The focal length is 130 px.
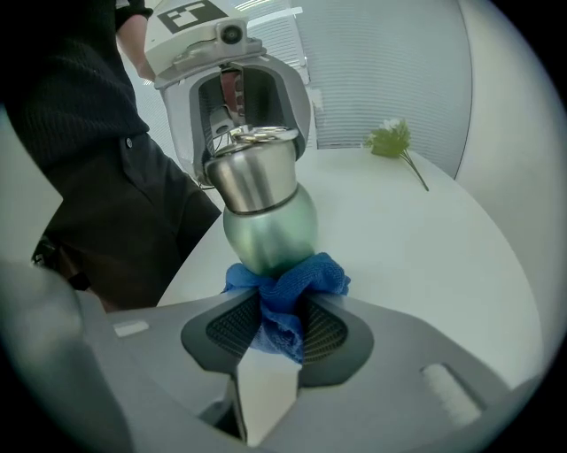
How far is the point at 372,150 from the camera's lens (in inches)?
15.22

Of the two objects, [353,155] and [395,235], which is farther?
[353,155]

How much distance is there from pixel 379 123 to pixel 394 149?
0.42 meters

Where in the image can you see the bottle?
(260,208)

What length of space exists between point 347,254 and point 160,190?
32.9cm

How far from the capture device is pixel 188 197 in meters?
0.24

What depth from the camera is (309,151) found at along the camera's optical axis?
511mm

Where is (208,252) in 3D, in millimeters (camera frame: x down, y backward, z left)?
(50, -204, 125)

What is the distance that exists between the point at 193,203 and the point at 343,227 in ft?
0.97

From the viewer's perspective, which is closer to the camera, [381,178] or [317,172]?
[381,178]

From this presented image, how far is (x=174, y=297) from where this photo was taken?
152 mm

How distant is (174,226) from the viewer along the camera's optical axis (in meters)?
0.22

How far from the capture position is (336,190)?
27.1 cm

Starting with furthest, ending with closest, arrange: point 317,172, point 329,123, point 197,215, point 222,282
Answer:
point 329,123 → point 317,172 → point 197,215 → point 222,282

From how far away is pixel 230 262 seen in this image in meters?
0.18

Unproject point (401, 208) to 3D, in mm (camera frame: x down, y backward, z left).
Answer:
(-26, -193, -211)

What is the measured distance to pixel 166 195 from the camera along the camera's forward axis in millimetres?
205

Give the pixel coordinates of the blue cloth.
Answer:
(289, 284)

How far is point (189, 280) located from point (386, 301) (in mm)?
262
